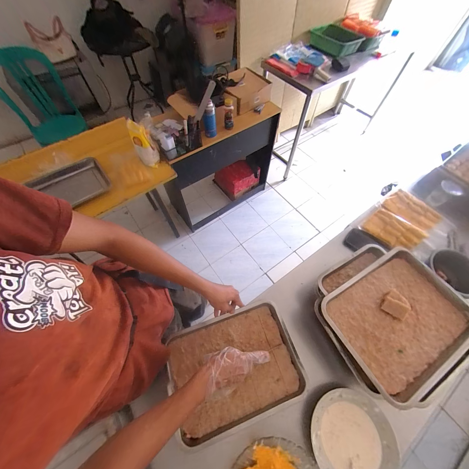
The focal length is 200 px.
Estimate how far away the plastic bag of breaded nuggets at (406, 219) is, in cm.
74.4
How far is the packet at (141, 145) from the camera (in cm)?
95.7
